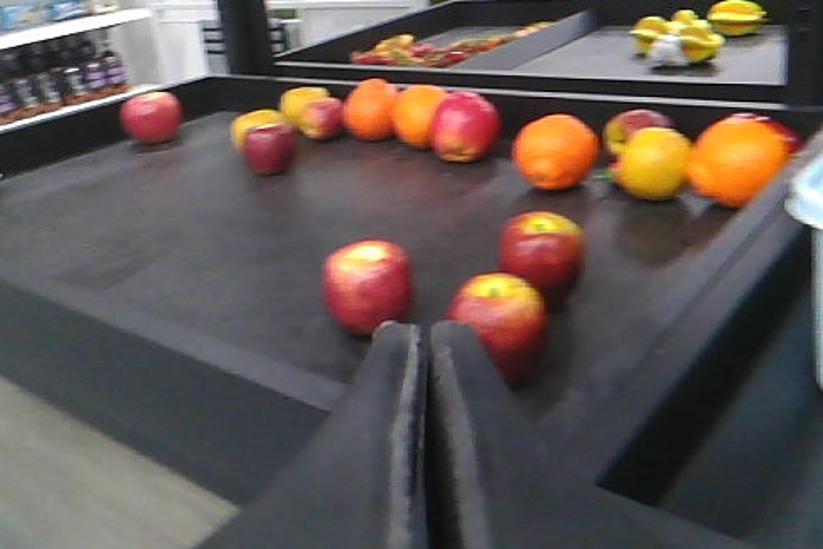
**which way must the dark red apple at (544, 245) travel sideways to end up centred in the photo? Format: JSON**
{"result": "left"}

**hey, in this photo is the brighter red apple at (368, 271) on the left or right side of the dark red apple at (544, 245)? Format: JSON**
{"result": "left"}

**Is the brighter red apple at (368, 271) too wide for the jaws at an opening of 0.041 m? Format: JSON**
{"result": true}

